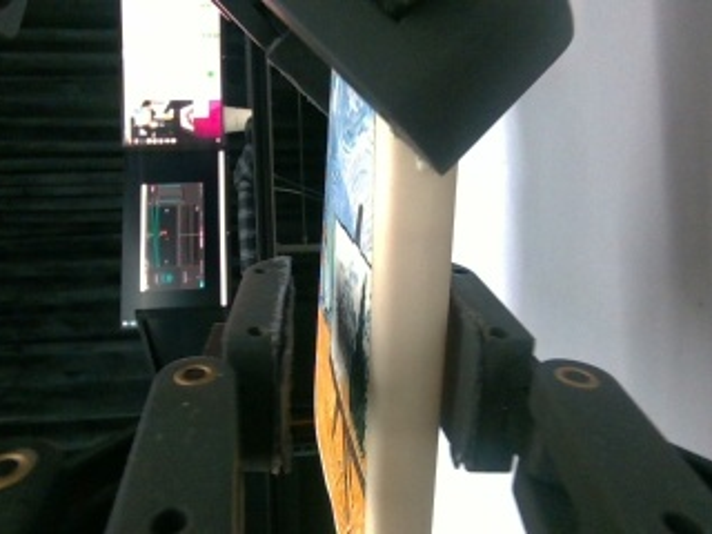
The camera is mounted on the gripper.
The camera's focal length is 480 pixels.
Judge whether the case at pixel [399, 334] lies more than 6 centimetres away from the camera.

yes

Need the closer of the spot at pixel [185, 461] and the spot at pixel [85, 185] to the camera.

the spot at pixel [185, 461]

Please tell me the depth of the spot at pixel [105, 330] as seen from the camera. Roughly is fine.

168 centimetres

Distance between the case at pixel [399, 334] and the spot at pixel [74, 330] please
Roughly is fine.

190 centimetres

